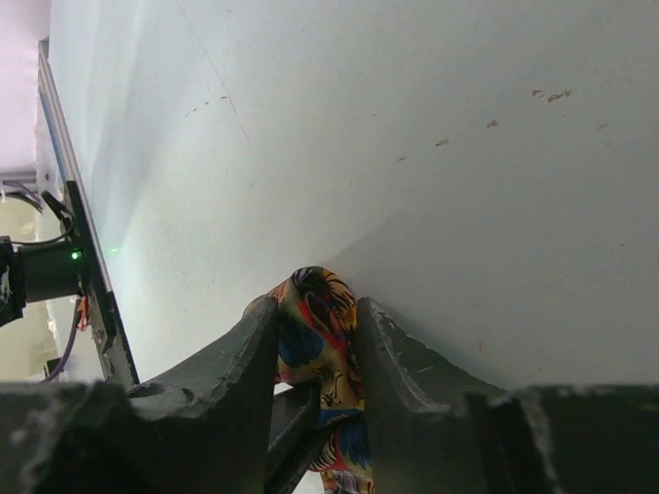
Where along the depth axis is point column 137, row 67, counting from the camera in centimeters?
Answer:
approximately 29.7 cm
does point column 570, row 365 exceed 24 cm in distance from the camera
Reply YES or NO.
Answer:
NO
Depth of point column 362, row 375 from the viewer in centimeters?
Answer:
approximately 13.5 cm
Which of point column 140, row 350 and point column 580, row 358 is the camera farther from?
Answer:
point column 140, row 350
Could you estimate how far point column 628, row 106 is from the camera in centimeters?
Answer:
approximately 8.7 cm
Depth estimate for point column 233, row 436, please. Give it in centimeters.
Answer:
approximately 7.0 cm
